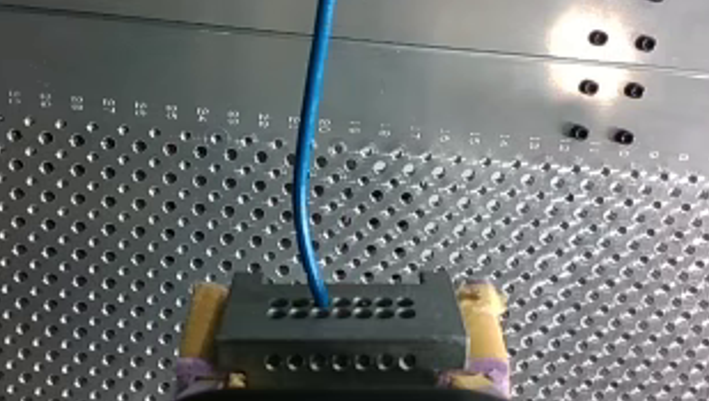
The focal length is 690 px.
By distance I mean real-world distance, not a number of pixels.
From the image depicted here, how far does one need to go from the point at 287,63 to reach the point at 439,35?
9.7cm

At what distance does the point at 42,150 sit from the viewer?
1.471ft

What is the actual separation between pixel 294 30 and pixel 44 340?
28.1 cm

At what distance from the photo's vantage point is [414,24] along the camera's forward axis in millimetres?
435

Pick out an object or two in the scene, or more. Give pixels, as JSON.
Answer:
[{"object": "blue cable", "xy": [306, 138]}, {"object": "dark grey connector", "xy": [340, 347]}]

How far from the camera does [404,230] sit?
0.48 m

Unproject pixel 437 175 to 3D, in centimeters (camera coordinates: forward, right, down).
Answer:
(46.6, 5.6, -1.7)

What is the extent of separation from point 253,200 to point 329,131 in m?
0.07

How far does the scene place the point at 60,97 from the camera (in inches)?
17.29

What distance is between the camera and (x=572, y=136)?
460 mm

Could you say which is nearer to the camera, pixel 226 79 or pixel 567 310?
pixel 226 79

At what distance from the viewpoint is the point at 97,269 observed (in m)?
0.48

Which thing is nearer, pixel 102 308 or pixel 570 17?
pixel 570 17

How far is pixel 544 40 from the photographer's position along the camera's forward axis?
441 mm

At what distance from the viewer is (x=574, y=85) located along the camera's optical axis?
0.45 meters

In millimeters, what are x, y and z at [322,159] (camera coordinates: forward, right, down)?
(462, -22, -28)

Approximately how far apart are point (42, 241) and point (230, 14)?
0.20 meters

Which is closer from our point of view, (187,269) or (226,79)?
(226,79)
